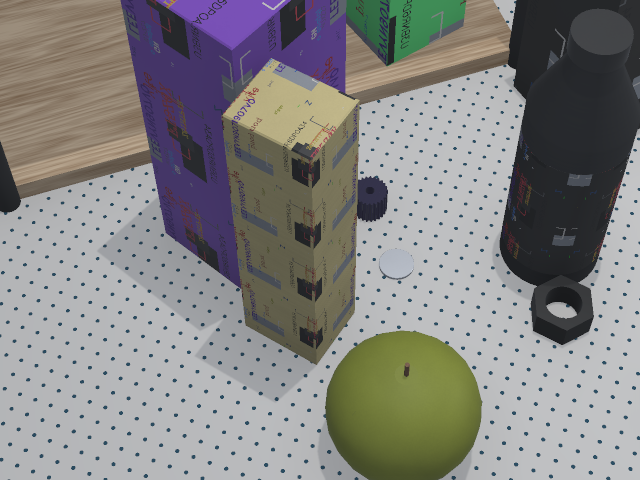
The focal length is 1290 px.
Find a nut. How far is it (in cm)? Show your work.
Position in the image: (568, 296)
Edge pixels: (532, 296), (590, 323)
Size in the image = sqrt((590 - 532)^2 + (323 - 296)^2) = 64 px
Actual size ≈ 3.6 cm
Depth = focal length * actual size / size in the image = 1290 * 3.6 / 64 = 72.6 cm
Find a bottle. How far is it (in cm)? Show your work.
Position in the image: (572, 153)
Edge pixels: (519, 137), (628, 159)
Size in the image = sqrt((628 - 519)^2 + (159 - 137)^2) = 111 px
Actual size ≈ 5.7 cm
Depth = focal length * actual size / size in the image = 1290 * 5.7 / 111 = 66.2 cm
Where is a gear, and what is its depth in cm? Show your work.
Position in the image: (371, 199)
Edge pixels: (372, 178), (372, 219)
Size in the image = 219 - 178 = 41 px
Actual size ≈ 2.5 cm
Depth = focal length * actual size / size in the image = 1290 * 2.5 / 41 = 78.7 cm
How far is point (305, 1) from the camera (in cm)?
60.4
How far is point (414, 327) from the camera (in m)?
0.744
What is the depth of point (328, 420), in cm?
66.4
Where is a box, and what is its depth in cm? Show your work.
Position in the image: (294, 206)
Edge pixels: (232, 210), (356, 212)
Size in the image = sqrt((356 - 232)^2 + (212 - 210)^2) = 124 px
Actual size ≈ 6.4 cm
Depth = focal length * actual size / size in the image = 1290 * 6.4 / 124 = 66.6 cm
